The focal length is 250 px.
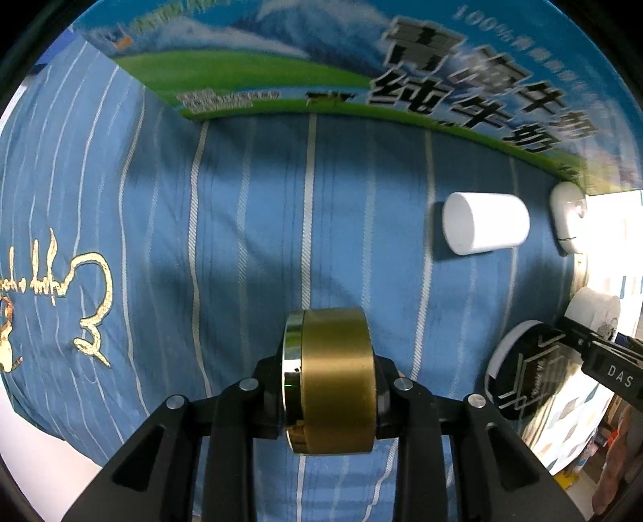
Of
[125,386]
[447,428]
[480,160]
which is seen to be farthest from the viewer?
[125,386]

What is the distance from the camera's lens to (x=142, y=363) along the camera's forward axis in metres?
0.134

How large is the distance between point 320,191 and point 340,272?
0.139 feet

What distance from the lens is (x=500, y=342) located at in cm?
12.6

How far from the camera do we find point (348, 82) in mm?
81

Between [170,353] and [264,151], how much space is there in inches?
5.35

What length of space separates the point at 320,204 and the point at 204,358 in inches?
4.42

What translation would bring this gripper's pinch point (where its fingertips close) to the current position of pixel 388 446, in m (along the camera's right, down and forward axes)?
(0.046, 0.087, 0.006)

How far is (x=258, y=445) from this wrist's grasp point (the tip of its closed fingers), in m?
0.099

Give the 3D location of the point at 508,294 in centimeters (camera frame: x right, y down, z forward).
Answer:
(11.9, 1.4, 12.4)

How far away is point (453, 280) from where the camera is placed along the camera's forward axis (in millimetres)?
124

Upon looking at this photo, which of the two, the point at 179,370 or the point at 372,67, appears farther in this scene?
the point at 179,370

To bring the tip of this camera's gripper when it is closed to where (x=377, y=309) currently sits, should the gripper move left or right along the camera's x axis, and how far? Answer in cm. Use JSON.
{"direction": "right", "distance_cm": 2.9}

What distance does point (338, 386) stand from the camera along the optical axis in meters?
0.070

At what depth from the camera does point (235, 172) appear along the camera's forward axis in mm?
119

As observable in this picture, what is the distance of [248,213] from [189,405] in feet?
0.310

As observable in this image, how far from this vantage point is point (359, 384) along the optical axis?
2.76 inches

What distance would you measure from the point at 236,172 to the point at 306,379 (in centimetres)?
10.8

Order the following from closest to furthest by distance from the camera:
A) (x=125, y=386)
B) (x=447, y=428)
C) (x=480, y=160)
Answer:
(x=447, y=428) < (x=480, y=160) < (x=125, y=386)

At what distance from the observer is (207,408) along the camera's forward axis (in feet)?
0.225

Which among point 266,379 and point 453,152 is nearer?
point 266,379

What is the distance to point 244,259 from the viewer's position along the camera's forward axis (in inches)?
4.90

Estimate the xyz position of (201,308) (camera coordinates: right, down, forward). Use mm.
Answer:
(-69, 21, 128)

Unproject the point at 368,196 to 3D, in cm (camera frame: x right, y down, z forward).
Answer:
(2.3, -3.9, 12.0)

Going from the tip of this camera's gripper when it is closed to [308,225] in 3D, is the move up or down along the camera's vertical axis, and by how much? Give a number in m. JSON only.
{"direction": "up", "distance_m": 0.059}
